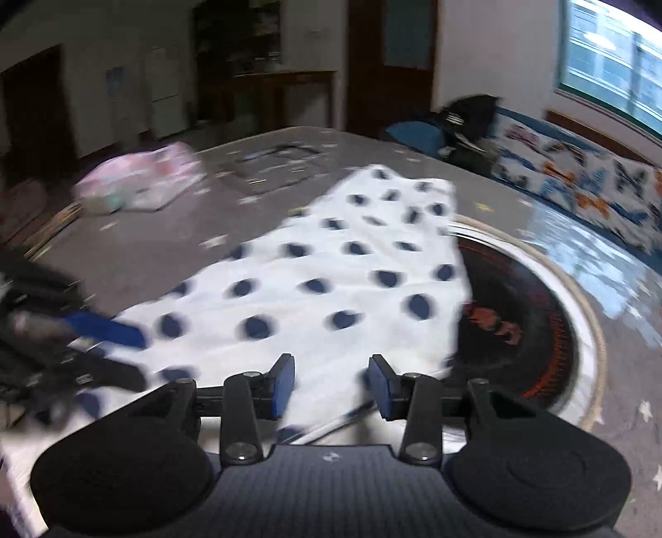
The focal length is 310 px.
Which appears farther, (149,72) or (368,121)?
(149,72)

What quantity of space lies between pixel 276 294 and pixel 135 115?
500.6cm

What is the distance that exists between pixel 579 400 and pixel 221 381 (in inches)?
9.89

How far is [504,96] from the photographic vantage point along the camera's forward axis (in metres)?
1.544

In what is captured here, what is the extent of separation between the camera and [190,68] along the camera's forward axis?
11.302 ft

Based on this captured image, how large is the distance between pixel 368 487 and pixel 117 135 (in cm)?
515.4

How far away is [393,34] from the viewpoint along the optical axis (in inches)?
79.39

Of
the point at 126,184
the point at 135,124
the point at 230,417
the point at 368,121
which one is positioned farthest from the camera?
the point at 135,124

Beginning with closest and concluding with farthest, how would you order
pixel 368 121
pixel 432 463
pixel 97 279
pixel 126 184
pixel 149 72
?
pixel 432 463
pixel 97 279
pixel 126 184
pixel 368 121
pixel 149 72

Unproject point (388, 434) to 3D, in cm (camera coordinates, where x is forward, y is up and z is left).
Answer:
(15.5, -8.2, -3.1)

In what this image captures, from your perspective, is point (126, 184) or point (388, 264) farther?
point (126, 184)

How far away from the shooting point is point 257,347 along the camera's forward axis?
186 millimetres

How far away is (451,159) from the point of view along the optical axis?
4.469 ft

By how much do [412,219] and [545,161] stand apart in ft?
5.313

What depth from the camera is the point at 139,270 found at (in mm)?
266

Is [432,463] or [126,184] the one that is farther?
[126,184]

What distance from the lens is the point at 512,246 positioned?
31.2cm

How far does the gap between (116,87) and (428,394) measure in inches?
202.99

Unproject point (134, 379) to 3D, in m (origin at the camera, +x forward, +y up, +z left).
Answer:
(0.143, -0.053, 0.112)

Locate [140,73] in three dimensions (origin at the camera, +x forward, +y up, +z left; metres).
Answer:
(3.068, 3.153, 2.821)

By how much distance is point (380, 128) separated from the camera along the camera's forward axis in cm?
252.9

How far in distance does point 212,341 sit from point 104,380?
7.5cm

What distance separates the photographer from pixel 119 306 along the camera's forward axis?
0.745 ft
